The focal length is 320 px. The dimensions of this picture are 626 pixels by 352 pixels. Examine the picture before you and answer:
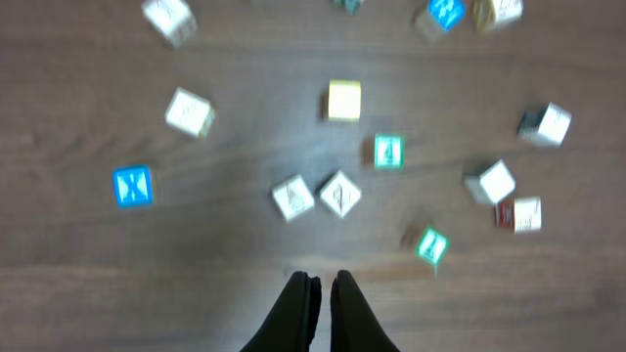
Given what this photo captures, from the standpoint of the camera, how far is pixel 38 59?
0.286 m

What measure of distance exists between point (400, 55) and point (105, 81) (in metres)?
0.292

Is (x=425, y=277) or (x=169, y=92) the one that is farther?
(x=425, y=277)

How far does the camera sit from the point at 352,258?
33.1 cm

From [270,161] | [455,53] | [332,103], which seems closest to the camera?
[332,103]

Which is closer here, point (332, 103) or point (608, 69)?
point (332, 103)

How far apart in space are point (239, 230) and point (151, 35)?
20.4cm

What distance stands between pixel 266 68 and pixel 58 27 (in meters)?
0.191

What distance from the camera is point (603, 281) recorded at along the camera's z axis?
376 millimetres

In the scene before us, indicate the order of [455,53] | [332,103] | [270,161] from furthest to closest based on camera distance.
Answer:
[455,53]
[270,161]
[332,103]

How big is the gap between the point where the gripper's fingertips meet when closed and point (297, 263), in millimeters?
235

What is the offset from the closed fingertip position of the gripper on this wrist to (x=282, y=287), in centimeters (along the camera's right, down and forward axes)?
(-3.1, 7.9, 22.6)

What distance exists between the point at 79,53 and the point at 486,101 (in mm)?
413

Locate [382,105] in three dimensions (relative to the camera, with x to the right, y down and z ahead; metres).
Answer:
(0.072, -0.075, 0.333)

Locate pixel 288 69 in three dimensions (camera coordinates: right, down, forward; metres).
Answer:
(-0.026, -0.107, 0.318)

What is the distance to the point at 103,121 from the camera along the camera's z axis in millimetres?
295

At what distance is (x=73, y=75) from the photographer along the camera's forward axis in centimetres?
29.0

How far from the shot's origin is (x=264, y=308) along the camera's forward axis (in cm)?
32.0

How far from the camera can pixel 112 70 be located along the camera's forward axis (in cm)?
29.5

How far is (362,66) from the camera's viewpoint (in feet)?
1.079

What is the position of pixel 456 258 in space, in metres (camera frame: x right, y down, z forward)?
(0.156, 0.090, 0.348)

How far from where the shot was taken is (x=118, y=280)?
0.299 metres

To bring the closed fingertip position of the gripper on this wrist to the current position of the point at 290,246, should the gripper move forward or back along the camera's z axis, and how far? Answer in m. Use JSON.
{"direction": "forward", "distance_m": 0.227}

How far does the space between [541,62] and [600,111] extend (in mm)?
96

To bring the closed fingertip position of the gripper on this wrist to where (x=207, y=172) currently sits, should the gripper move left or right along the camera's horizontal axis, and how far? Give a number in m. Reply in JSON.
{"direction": "left", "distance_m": 0.102}

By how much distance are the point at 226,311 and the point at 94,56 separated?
273mm

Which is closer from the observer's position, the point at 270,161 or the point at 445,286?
the point at 270,161
